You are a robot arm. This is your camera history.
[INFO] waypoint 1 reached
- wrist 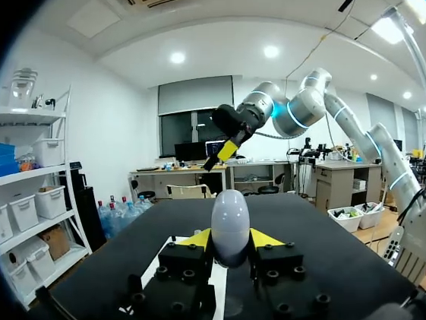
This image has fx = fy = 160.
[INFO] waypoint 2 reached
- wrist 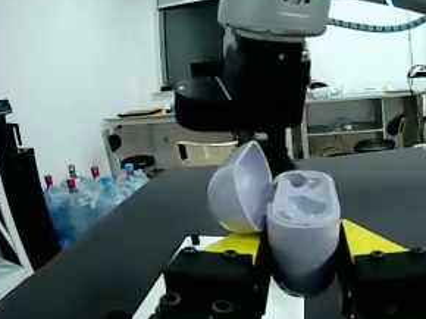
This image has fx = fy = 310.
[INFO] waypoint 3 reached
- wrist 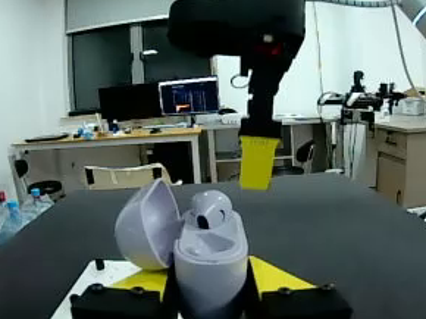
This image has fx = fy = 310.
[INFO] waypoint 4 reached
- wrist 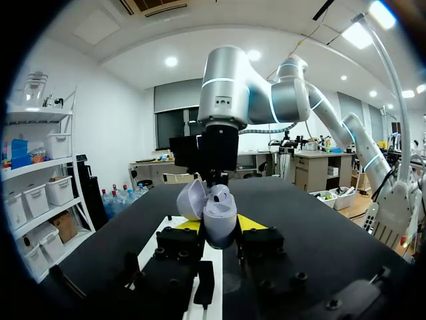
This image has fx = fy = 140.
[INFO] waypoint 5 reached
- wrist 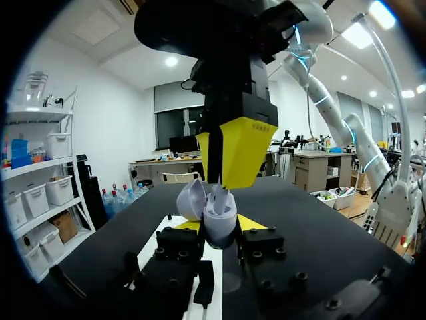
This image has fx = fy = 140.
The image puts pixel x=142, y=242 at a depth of 0.24 m.
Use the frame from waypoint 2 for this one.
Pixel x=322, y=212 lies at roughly 0.10 m from the camera.
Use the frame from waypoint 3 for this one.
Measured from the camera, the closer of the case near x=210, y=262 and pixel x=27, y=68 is the case near x=210, y=262.
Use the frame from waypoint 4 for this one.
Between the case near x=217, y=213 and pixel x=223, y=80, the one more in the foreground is the case near x=217, y=213.
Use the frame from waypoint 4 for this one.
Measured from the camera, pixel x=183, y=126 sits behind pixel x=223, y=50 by 2.87 m.
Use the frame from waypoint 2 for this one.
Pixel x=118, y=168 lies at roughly 2.73 m from the camera.
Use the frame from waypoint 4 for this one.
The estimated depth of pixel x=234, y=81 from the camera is 0.22 m.
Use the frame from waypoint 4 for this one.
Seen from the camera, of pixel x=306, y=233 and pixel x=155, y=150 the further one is pixel x=155, y=150.
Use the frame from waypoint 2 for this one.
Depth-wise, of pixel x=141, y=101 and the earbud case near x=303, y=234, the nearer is the earbud case near x=303, y=234.
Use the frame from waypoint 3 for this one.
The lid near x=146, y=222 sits 0.10 m from the camera.
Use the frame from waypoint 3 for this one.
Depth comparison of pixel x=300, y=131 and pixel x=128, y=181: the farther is pixel x=300, y=131.
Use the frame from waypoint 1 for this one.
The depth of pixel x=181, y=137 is 3.28 m.
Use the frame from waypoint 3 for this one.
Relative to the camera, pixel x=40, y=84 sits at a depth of 2.79 m.
